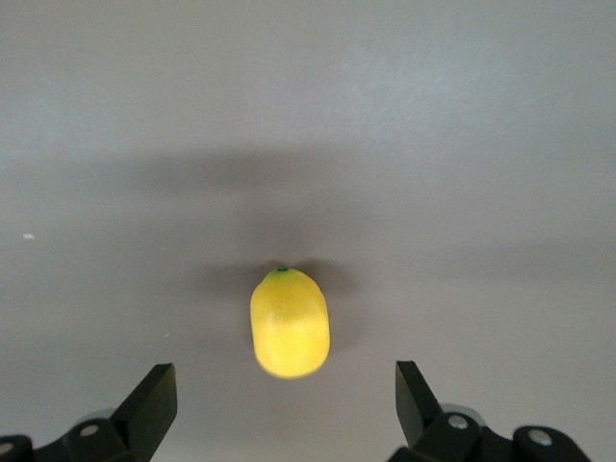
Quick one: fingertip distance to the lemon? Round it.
9 centimeters
